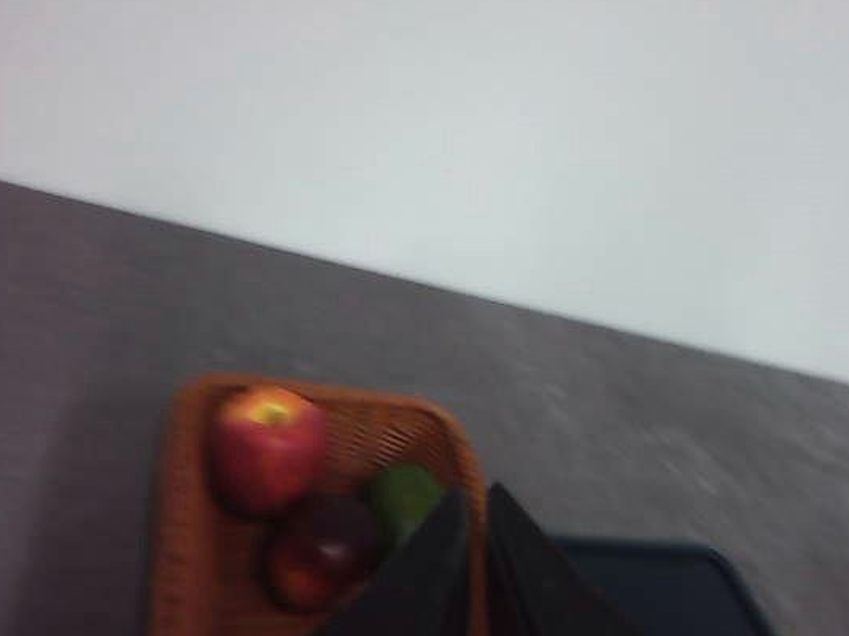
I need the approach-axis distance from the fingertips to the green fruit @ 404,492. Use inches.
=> It's 10.9 in.
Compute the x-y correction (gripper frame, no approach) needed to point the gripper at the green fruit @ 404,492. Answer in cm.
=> Move the gripper 4.6 cm to the left and 17.6 cm down.
